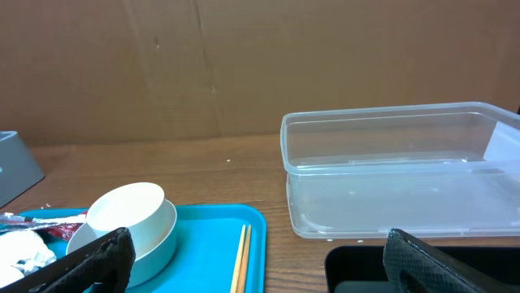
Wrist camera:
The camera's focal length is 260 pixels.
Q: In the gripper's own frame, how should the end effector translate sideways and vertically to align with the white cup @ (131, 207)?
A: left by 0.139 metres; down by 0.110 metres
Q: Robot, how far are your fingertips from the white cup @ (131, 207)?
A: 0.239 metres
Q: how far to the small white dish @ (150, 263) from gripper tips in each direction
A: left by 0.116 metres; down by 0.162 metres; forward by 0.132 metres
